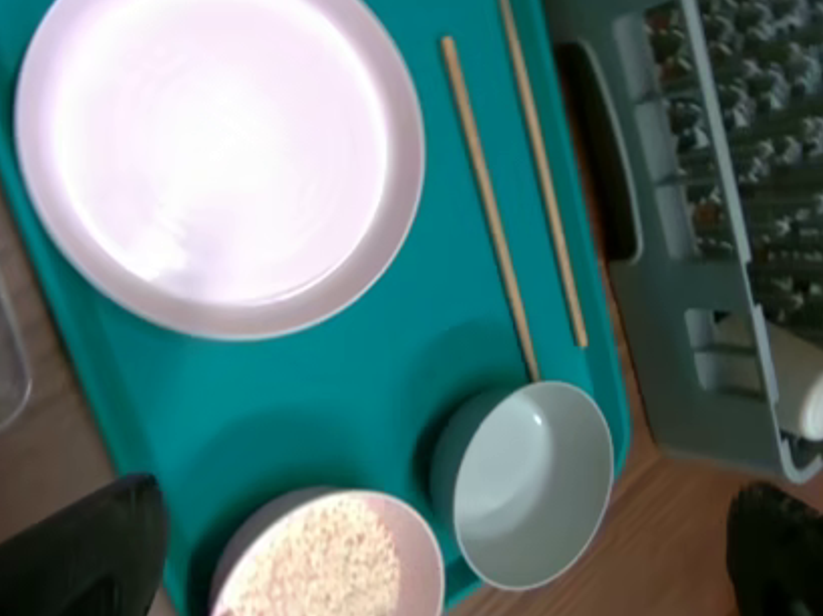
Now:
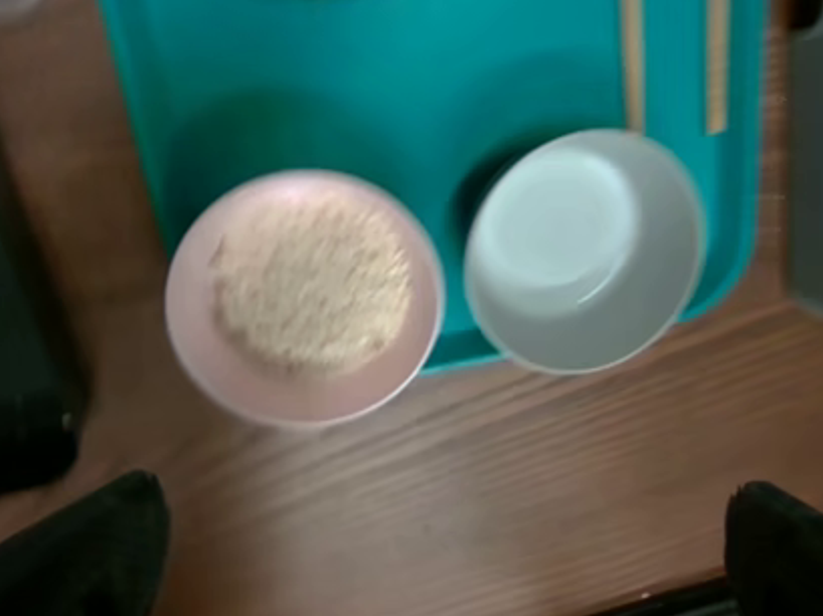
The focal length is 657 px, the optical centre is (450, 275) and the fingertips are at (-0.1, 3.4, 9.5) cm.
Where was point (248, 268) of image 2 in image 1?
[250, 593]
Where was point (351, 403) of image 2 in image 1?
out of view
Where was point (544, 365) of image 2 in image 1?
[524, 583]
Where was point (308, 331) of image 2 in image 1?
out of view
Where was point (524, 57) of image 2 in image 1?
[442, 334]
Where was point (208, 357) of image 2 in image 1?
out of view
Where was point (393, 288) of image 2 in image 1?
[384, 562]
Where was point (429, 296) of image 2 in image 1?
[427, 560]
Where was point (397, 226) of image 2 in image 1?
[373, 505]
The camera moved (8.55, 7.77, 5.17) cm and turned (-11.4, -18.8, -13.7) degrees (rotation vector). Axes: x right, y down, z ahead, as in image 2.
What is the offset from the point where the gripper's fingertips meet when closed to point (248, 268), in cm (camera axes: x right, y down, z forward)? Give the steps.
Match in image 1: (250, 593)
Lens distortion: small
With the camera's turn undone = (250, 593) rotated by (11.4, 18.8, 13.7) degrees = (429, 407)
Shift in x = 429 - 248 = 181 px
Pixels from centre = 429 - 450 = -21 px
Depth = (focal length * move right - pixels from centre * move ahead) / shift = (657 * 8.55 - (-21) * 5.17) / 181 = (5617.35 - (-108.57)) / 181 = 5725.92 / 181 = 31.6 cm
Right of the camera = (x - centre x) * depth / focal length = (248 - 450) * 31.6 / 657 = -9.7 cm
Down from the camera = (y - centre y) * depth / focal length = (268 - 275) * 31.6 / 657 = -0.3 cm
Offset = (right, down, depth) - fingertips = (-9.7, -0.3, 31.6) - (-0.1, 3.4, 9.5) = (-9.6, -3.7, 22.1) cm
If I closed now, would that point be between the fingertips? no
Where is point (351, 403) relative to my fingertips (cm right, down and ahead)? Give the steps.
Match in image 1: out of view, so can't triangulate
Depth by eye: about 31.1 cm
Right of the camera = (x - centre x) * depth / focal length = (351 - 450) * 31.1 / 657 = -4.7 cm
Down from the camera = (y - centre y) * depth / focal length = (403 - 275) * 31.1 / 657 = 6.1 cm
Offset = (right, down, depth) - fingertips = (-4.7, 6.1, 31.1) - (-0.1, 3.4, 9.5) = (-4.6, 2.7, 21.6) cm
If I closed now, would that point be between the fingertips? no
